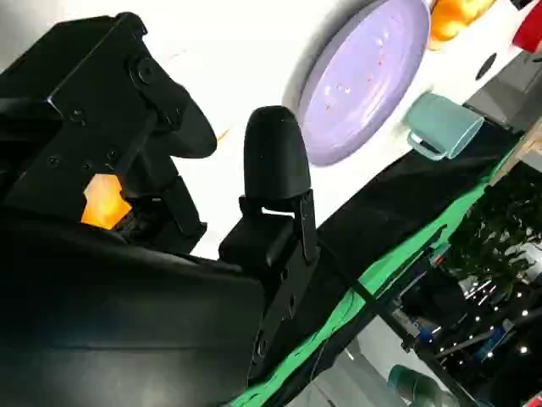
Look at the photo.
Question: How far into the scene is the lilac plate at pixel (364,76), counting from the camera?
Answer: 37.2 cm.

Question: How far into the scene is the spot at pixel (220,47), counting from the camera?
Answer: 22.8 cm.

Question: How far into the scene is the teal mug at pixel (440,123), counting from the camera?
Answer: 50.8 cm.

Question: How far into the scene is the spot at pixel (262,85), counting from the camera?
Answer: 27.8 cm.

